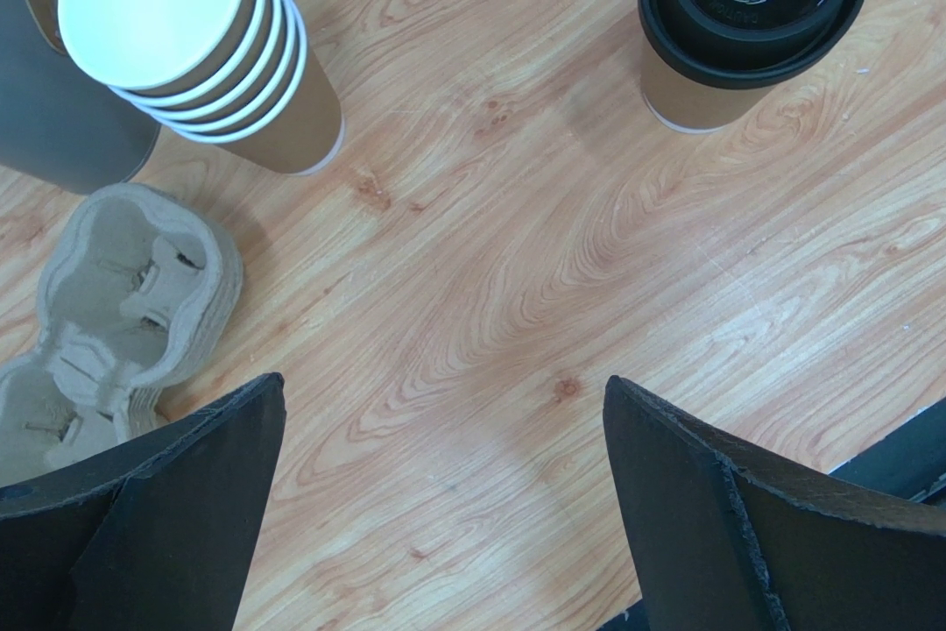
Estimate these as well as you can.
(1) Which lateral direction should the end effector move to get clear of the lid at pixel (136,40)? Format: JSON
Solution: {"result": "right"}
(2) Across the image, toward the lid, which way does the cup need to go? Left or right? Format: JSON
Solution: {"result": "left"}
